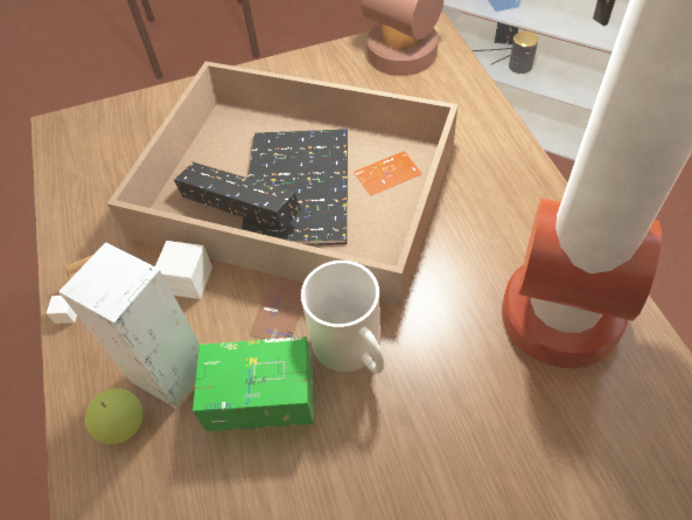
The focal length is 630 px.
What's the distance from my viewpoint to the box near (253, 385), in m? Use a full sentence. The depth of the box near (253, 385) is 0.684 m.
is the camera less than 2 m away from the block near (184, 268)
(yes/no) yes
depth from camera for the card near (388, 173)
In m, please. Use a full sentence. Seen from the camera, the card near (388, 173) lies at a depth of 0.926 m.
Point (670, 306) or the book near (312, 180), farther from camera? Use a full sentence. Of point (670, 306) and the book near (312, 180), the more remote from the camera is point (670, 306).
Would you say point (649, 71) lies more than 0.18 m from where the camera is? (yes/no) yes
